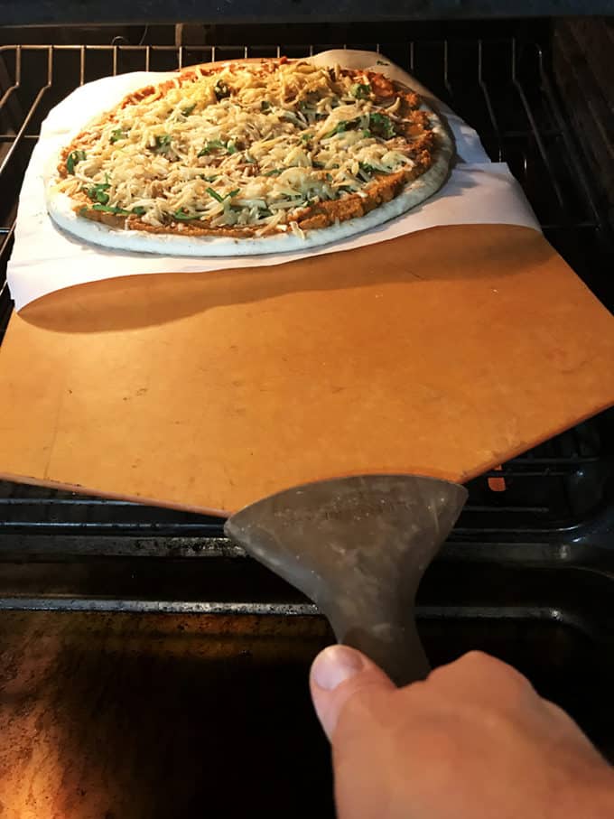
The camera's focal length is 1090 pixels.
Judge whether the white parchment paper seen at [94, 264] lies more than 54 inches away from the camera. no
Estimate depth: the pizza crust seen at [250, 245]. 75.9 centimetres or so.
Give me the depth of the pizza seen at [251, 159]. About 81.5 centimetres from the camera.
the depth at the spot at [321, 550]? Its depth is about 56.7 centimetres.
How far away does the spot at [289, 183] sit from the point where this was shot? Approximately 78.3 centimetres.
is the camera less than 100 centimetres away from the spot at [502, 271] yes
